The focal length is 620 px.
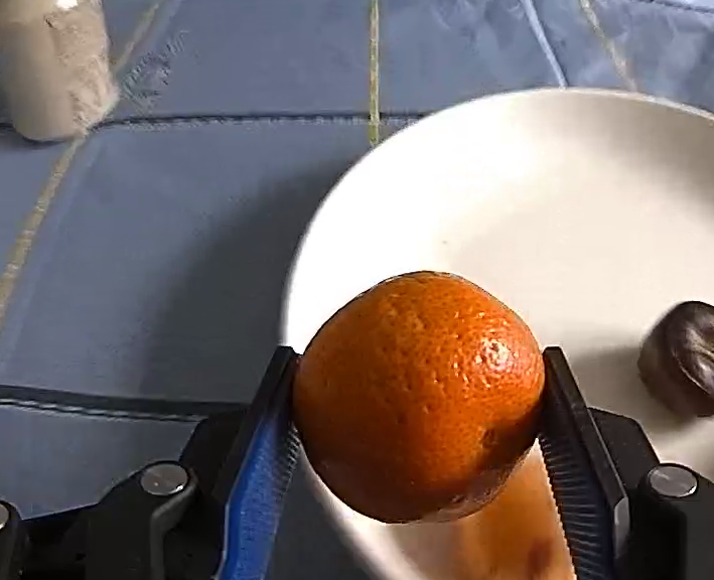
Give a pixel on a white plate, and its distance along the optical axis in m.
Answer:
[620, 185], 0.260 m

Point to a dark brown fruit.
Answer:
(701, 358)

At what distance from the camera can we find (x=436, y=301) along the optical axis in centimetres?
10.4

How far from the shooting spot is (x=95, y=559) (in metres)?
0.07

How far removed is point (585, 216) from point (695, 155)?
68mm

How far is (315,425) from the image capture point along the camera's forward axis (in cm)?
10.3

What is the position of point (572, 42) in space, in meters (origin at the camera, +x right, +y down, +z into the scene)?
(0.140, -0.160, 0.363)

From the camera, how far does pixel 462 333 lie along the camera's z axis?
100mm

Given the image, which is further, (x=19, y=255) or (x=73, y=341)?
(x=19, y=255)

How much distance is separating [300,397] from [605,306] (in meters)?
0.16

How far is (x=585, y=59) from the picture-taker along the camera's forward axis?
13.81 inches

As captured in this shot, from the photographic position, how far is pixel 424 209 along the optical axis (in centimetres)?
23.6

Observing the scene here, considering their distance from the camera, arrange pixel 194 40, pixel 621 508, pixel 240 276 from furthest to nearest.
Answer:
1. pixel 194 40
2. pixel 240 276
3. pixel 621 508

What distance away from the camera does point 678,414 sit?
189 mm

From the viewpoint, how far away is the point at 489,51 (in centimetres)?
35.4

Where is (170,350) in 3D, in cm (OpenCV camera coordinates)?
(-6.8, 2.3, 21.9)

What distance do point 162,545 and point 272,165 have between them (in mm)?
230

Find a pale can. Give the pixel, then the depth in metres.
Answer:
[51, 59], 0.259 metres

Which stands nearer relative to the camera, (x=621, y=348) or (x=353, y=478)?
(x=353, y=478)
